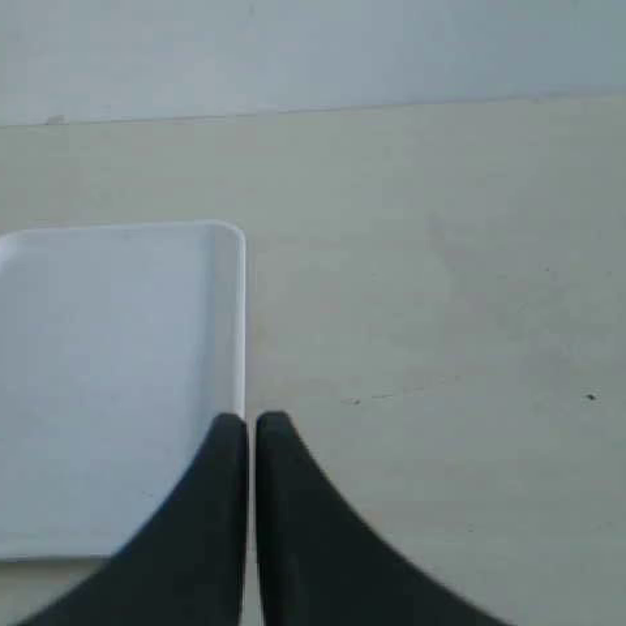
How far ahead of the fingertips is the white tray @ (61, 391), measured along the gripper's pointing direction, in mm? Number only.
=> 240
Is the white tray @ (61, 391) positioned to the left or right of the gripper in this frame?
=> left
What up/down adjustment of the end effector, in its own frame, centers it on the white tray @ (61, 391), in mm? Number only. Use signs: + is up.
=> -123
